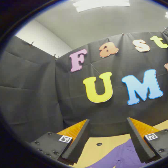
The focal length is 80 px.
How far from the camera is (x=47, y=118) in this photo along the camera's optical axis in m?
0.827

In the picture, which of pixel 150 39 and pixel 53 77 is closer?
pixel 150 39

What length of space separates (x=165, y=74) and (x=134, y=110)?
56.8 cm

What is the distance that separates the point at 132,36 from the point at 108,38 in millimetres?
380

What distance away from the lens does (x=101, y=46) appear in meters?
0.950

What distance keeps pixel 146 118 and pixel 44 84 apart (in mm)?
1326

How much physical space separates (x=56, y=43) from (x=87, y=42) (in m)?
1.443

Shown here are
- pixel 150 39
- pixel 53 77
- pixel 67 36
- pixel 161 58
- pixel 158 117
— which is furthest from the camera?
pixel 67 36

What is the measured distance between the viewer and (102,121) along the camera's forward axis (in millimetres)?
675

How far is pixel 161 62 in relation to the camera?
0.455m

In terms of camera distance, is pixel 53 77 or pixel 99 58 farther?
pixel 53 77

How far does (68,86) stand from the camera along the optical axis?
104.9 centimetres

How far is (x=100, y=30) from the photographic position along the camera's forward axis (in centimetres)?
221.3

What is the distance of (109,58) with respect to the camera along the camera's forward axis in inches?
32.19

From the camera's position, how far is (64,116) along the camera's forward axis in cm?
99.1

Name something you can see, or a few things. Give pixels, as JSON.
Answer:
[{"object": "purple garment", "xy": [121, 156]}, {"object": "black cloth wall", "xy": [27, 93]}]

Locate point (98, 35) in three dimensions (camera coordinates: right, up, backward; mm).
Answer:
(403, 2356, -2529)

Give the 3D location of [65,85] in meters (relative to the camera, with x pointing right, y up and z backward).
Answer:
(-0.282, -0.024, -1.088)
